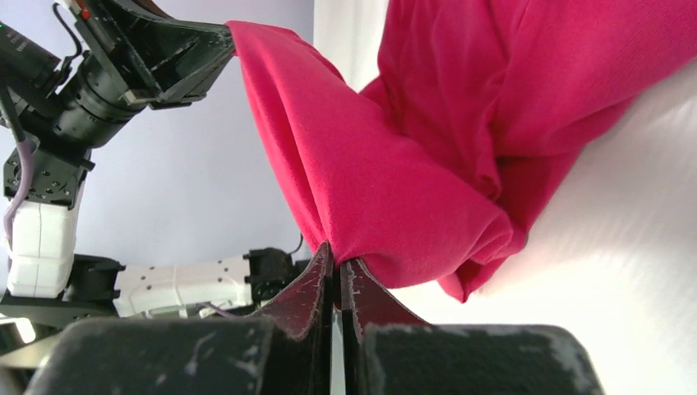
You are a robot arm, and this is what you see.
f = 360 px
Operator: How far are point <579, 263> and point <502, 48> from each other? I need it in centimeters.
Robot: 12.3 centimeters
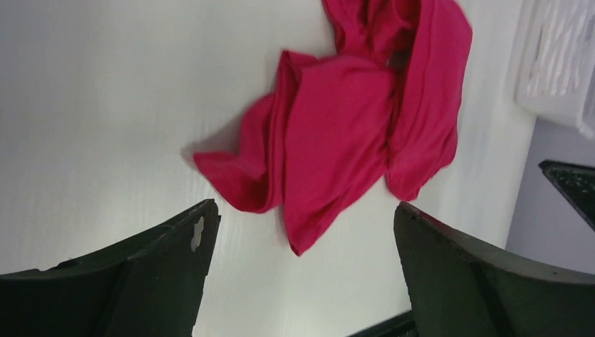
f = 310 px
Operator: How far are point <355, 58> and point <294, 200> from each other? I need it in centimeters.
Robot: 14.0 centimeters
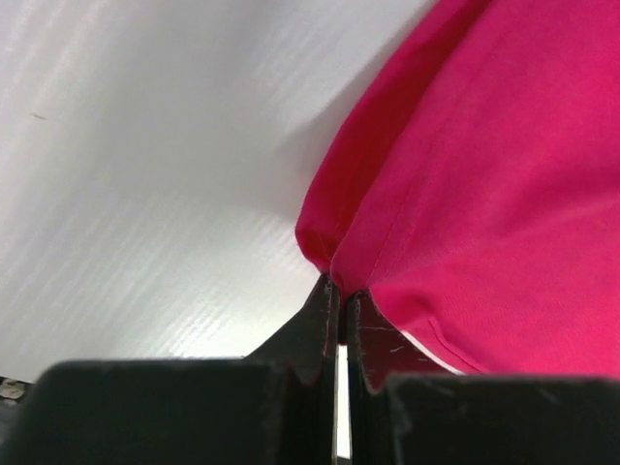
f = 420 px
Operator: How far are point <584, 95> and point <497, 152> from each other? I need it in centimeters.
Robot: 3.9 centimeters
